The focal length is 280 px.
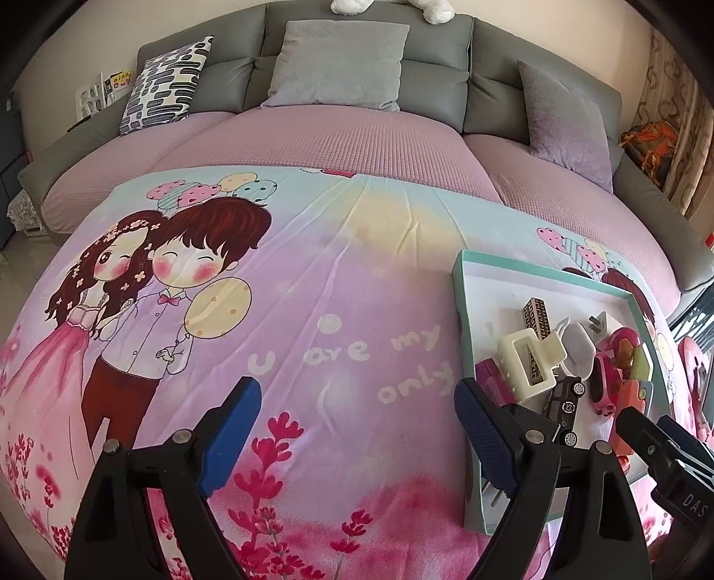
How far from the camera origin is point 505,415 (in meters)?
0.08

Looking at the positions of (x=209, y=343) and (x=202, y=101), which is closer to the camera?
(x=209, y=343)

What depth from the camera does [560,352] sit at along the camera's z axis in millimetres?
155

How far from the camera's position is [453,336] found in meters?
0.22

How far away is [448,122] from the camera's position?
0.73 meters

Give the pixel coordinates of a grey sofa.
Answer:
(435, 55)

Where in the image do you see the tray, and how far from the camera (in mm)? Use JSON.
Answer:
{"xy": [499, 290], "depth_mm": 247}

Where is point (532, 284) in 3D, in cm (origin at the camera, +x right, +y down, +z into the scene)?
(19.1, -2.4, 25.2)

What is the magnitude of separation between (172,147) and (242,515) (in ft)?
2.62

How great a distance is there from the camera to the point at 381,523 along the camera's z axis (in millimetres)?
131

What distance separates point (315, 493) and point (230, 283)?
0.618 ft

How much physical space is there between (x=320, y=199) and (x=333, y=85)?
1.862 ft

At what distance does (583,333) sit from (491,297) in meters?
0.10

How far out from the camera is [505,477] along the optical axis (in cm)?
6.2

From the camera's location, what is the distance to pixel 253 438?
15.7cm

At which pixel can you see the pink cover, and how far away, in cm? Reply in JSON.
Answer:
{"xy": [312, 142], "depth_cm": 45.5}

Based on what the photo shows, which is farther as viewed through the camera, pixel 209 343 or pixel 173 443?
pixel 209 343

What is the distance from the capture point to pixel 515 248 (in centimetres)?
29.4

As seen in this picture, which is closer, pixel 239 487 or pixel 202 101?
pixel 239 487

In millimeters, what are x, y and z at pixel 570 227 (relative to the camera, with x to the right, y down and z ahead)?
(421, -157, 401)
